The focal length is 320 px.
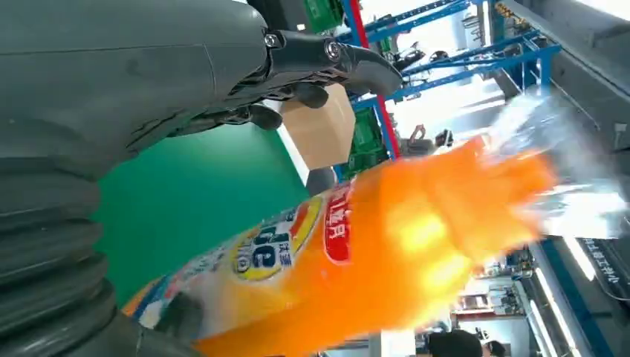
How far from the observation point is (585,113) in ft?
10.862

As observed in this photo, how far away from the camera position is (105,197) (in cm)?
32.3

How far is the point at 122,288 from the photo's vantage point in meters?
0.317
